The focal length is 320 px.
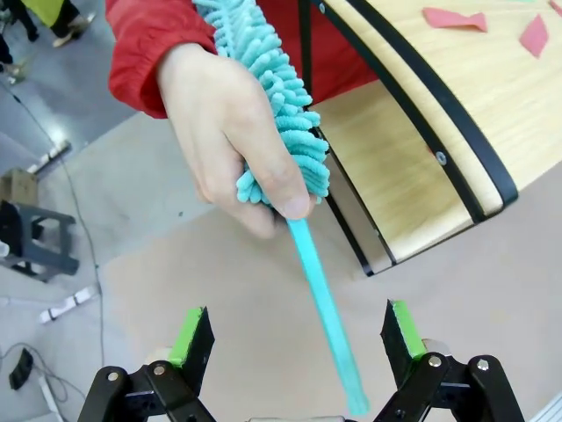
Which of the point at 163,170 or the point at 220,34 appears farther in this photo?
the point at 163,170

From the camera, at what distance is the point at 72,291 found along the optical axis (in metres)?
1.423

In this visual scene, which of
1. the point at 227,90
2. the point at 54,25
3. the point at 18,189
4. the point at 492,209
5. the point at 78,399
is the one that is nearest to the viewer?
the point at 492,209

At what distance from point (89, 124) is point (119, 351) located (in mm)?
1347

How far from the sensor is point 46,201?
159.5 cm

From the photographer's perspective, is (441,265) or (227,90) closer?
(227,90)

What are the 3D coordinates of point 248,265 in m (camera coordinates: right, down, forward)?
(-0.056, 0.073, 0.479)

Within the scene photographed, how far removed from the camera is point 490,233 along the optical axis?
457 mm

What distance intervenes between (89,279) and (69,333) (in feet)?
1.113

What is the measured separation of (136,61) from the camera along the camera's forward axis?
185mm

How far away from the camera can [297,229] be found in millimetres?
169

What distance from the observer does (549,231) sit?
445mm

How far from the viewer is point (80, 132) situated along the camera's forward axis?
1.665m

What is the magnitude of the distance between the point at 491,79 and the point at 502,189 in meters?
0.084

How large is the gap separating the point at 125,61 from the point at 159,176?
4.845 feet

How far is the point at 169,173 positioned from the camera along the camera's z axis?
1557 millimetres

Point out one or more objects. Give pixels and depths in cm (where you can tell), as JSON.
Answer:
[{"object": "shelf", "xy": [414, 167], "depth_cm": 32.9}, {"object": "teal duster", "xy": [299, 153]}]

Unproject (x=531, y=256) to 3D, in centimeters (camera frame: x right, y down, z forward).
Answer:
(43.0, 6.9, 43.8)
